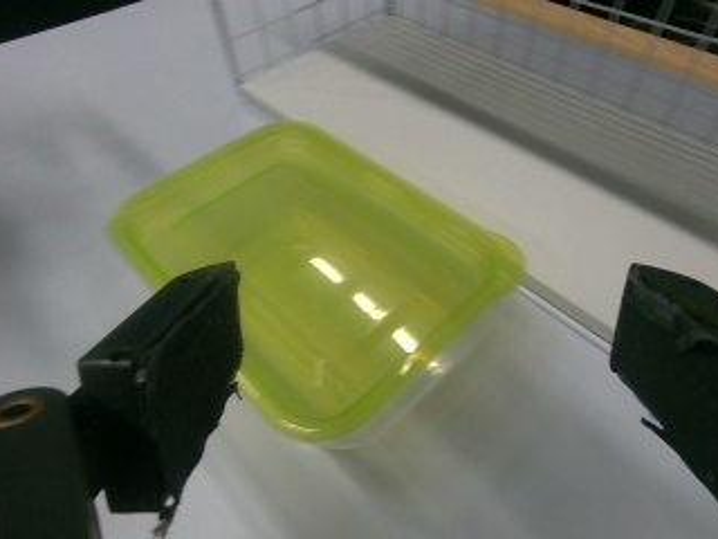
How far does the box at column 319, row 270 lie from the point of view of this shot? It's 25.0cm away.
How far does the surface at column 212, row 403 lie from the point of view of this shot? It's 8.0cm away.
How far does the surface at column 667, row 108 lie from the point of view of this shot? It's 30.4cm away.
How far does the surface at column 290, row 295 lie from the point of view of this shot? It's 24.1cm away.
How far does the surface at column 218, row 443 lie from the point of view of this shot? It's 19.7cm away.
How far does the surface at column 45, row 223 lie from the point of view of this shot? It's 28.8cm away.
